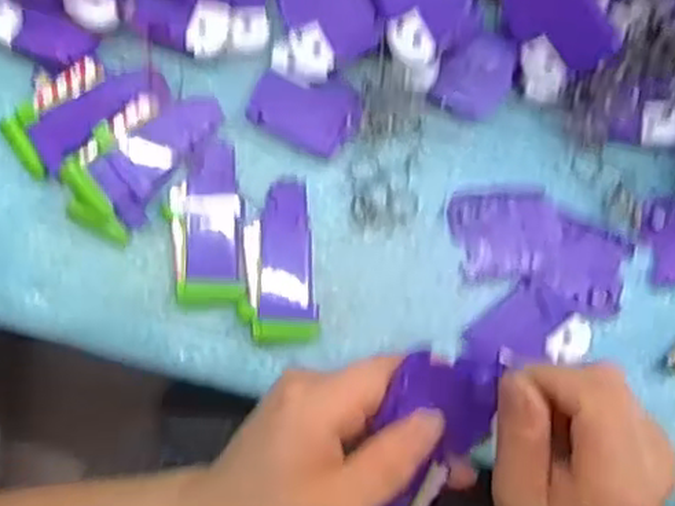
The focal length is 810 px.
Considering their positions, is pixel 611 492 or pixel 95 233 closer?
pixel 611 492

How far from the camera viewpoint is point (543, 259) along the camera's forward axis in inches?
18.37

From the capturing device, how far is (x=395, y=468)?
1.094 feet

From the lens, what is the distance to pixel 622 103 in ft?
1.514

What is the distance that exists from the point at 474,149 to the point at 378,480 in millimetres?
218

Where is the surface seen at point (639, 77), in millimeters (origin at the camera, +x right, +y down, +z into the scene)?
(172, -100, 462)

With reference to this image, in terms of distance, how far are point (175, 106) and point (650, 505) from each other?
30.9cm

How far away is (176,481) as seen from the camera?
1.198ft

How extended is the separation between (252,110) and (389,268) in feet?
0.392

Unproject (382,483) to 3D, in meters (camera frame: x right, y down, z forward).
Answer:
(0.018, 0.094, 0.332)

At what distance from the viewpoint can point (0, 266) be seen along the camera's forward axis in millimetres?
449

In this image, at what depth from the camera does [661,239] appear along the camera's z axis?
1.560 feet

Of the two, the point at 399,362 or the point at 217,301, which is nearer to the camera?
the point at 399,362

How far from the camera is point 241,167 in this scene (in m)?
0.459

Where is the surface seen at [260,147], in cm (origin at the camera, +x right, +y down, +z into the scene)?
(-4.4, -6.0, 46.3)

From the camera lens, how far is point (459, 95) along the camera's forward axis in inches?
18.33

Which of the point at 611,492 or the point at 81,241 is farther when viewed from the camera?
the point at 81,241

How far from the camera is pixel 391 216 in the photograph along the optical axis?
18.42 inches

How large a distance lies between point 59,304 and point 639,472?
0.307m

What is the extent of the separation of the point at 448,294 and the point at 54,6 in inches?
10.60

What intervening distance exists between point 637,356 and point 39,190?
352 mm
